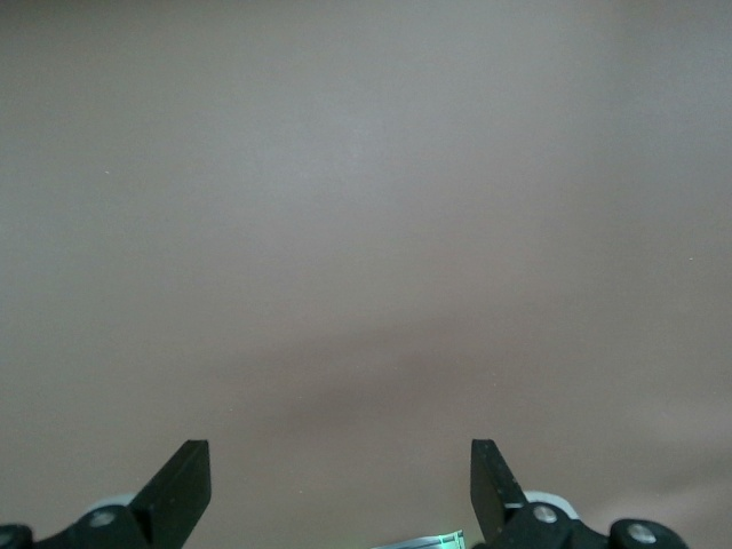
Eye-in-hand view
(1) Guess how far pixel (443, 504) is from the lens.
Solution: 27.0 in.
(2) Say how far pixel (562, 343) is from pixel (671, 439).
Solution: 9.7 in.
(3) I want to know how far pixel (110, 358) is from the camera.
Solution: 24.6 in.
(4) Going by depth from the camera, is pixel (671, 439) the nearer one relative to pixel (106, 197)? True or false?
Solution: False.
(5) Give the depth of pixel (562, 343) relative to the camera.
Solution: 26.1 in.
